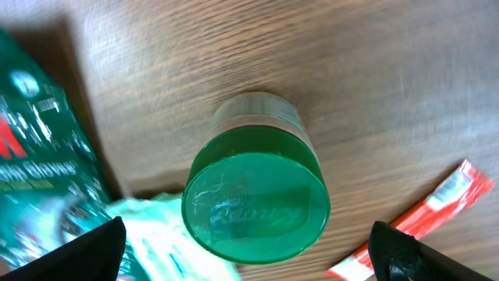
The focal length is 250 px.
Question: How far to the left or right of where the gripper is pointing is the green packet at (54, 197)? (Unit: m) A rough figure will do.
Answer: 0.16 metres left

Question: Does reaching the pink-red packet at (468, 183) mean moving the hand left or right?
Answer: Right

